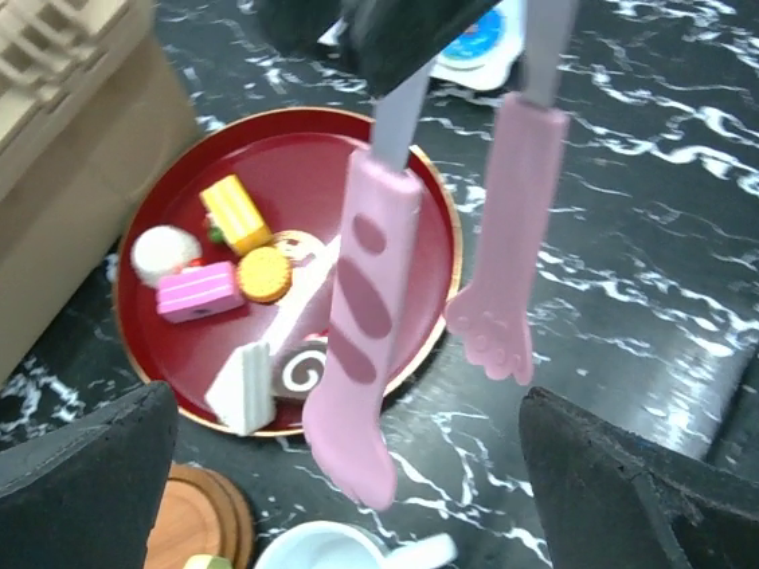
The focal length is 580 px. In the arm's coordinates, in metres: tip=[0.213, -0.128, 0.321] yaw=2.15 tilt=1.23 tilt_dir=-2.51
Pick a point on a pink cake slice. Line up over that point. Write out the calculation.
Pink cake slice: at (196, 294)
Going straight down, the gripper lands at: (351, 405)
Offset right in the image ≈ -0.173 m
Offset up in the image ≈ 0.155 m
Image right, in the arm's axes = (cos(yaw), sin(yaw)) = (cos(2.15), sin(2.15)) = (-0.547, 0.837)
Image up, in the arm's axes = (-sin(yaw), cos(yaw)) = (-0.837, -0.547)
Move = offset right × image right + offset up × image up = -0.173 × (-0.547, 0.837) + 0.155 × (-0.837, -0.547) = (-0.035, -0.230) m
Target = tip + move = (0.213, -0.128) + (-0.035, -0.230) = (0.178, -0.358) m
Length of the move = √((-0.035)² + (-0.230)²) = 0.233 m
Lined up before the move (within 0.02 m)? 0.233 ≥ 0.02, so no
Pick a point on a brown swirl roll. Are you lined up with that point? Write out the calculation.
Brown swirl roll: at (300, 368)
Going straight down, the gripper lands at: (351, 405)
Offset right in the image ≈ -0.082 m
Offset up in the image ≈ 0.087 m
Image right, in the arm's axes = (cos(yaw), sin(yaw)) = (cos(2.15), sin(2.15)) = (-0.547, 0.837)
Image up, in the arm's axes = (-sin(yaw), cos(yaw)) = (-0.837, -0.547)
Move = offset right × image right + offset up × image up = -0.082 × (-0.547, 0.837) + 0.087 × (-0.837, -0.547) = (-0.028, -0.116) m
Target = tip + move = (0.213, -0.128) + (-0.028, -0.116) = (0.185, -0.244) m
Length of the move = √((-0.028)² + (-0.116)²) = 0.119 m
Lined up (within 0.02 m)? 0.119 ≥ 0.02, so no
